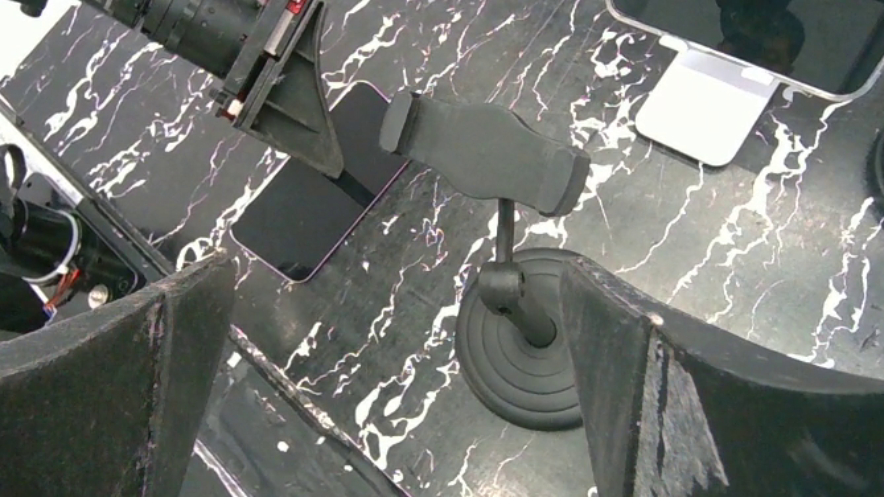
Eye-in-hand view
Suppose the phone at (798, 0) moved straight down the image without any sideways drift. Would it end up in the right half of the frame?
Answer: yes
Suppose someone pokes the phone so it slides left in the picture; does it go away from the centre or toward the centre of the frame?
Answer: toward the centre
